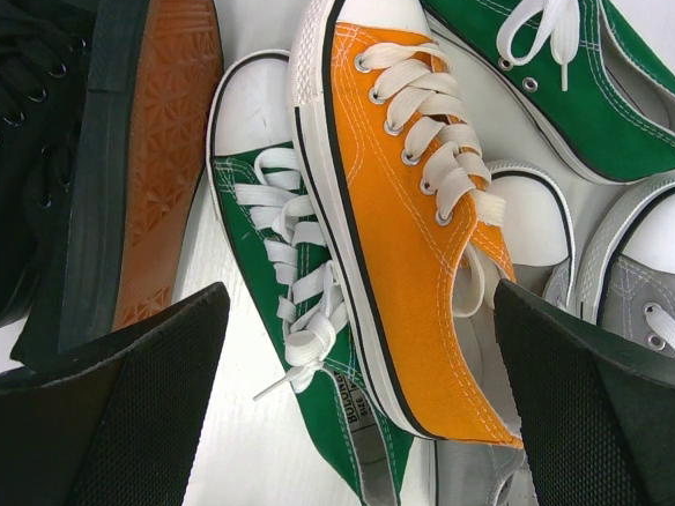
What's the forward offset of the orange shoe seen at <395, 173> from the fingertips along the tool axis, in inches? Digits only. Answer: 2.9
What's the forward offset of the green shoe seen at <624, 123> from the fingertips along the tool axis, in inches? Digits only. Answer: 4.3
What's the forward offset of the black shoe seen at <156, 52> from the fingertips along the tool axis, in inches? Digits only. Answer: 4.4
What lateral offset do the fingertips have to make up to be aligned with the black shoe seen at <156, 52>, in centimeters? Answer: 9.1 left
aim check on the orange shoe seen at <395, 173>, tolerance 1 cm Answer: no
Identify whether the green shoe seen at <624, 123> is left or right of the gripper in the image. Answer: right
